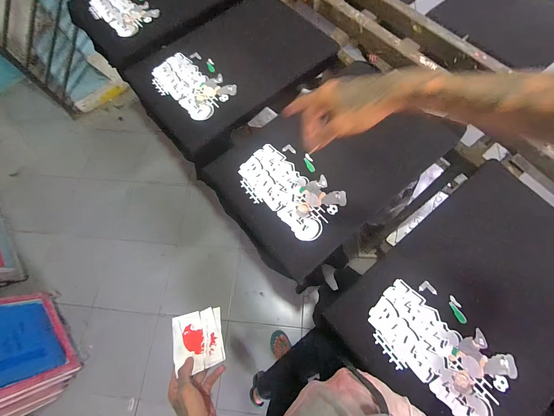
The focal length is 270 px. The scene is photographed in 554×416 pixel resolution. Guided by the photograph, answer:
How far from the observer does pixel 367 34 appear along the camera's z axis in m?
0.861

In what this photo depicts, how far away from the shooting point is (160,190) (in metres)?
1.856

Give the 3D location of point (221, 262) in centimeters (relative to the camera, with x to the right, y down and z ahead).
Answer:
(-33.5, 32.6, 160.9)

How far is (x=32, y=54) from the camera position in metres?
1.747

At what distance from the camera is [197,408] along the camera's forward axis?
43.7 cm

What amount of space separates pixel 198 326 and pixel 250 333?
1010 mm

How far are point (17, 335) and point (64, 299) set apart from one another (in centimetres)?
33.2

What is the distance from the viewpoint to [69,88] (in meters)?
1.879

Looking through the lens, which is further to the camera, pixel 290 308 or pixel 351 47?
pixel 290 308

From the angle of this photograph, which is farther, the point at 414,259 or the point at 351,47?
the point at 351,47

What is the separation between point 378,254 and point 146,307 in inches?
55.17

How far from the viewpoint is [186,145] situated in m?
0.846

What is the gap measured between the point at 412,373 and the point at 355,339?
0.405ft

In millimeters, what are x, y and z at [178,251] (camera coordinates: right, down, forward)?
(-625, 274, 1699)

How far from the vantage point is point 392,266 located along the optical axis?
651 millimetres

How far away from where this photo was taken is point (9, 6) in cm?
159.3

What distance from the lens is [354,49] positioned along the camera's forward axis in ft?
2.990

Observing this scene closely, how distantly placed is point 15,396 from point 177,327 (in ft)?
4.039

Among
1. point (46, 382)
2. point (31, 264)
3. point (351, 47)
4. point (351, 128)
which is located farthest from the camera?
point (31, 264)

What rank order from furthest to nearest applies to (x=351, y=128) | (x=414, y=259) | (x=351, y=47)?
(x=351, y=47)
(x=414, y=259)
(x=351, y=128)

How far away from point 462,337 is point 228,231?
1216 millimetres

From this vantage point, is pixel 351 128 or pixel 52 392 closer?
pixel 351 128

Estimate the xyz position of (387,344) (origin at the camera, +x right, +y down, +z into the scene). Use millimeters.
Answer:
(238, 294, 576)
